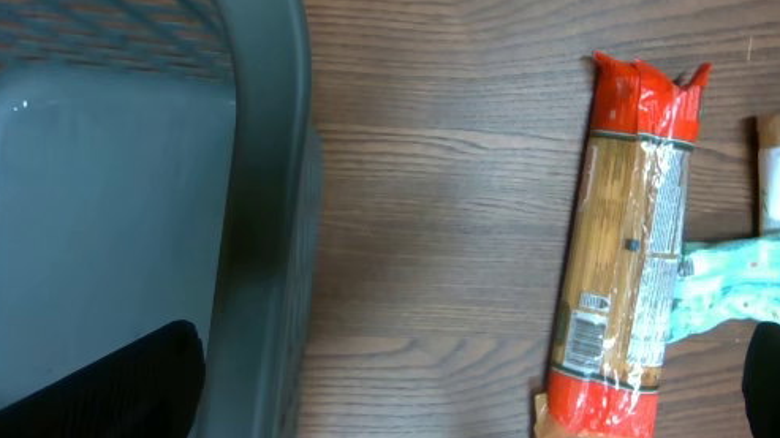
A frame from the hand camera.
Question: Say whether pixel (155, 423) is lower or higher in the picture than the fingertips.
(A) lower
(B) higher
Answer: (A)

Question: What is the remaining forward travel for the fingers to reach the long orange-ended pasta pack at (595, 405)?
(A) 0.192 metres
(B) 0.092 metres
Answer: (A)

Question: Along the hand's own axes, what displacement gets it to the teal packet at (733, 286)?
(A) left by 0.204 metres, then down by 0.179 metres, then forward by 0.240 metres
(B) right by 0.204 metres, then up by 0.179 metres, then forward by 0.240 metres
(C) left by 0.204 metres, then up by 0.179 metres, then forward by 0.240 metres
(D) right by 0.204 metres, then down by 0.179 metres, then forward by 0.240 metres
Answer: (D)

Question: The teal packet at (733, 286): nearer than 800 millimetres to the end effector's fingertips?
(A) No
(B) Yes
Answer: (B)

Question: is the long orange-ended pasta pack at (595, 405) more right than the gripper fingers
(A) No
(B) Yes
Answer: (B)

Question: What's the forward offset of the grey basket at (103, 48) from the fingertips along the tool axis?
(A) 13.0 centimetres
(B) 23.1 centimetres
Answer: (B)

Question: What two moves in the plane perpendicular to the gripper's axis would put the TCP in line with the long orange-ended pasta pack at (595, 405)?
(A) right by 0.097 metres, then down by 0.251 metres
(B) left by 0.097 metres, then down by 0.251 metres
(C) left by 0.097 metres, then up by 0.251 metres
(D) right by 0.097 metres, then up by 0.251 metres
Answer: (A)

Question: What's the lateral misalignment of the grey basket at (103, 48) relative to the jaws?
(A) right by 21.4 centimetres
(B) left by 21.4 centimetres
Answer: (B)

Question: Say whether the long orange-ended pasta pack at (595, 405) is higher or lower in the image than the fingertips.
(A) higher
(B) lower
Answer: (B)

